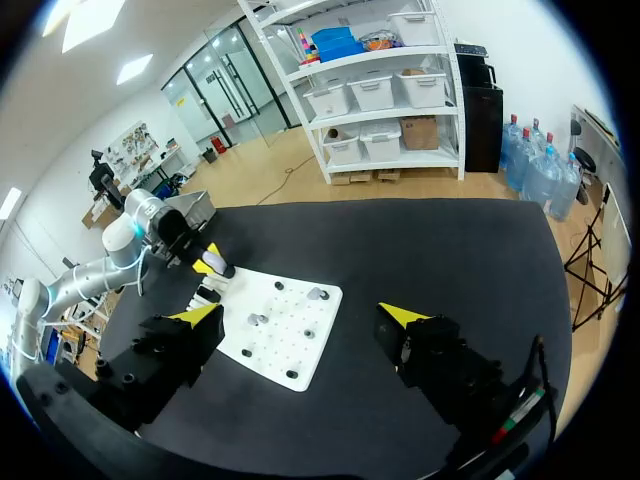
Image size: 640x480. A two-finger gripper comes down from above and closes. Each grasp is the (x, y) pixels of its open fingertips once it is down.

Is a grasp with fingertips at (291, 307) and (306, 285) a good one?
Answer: No

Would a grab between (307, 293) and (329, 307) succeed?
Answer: Yes

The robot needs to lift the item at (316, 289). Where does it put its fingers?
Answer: [[303, 311], [334, 284]]

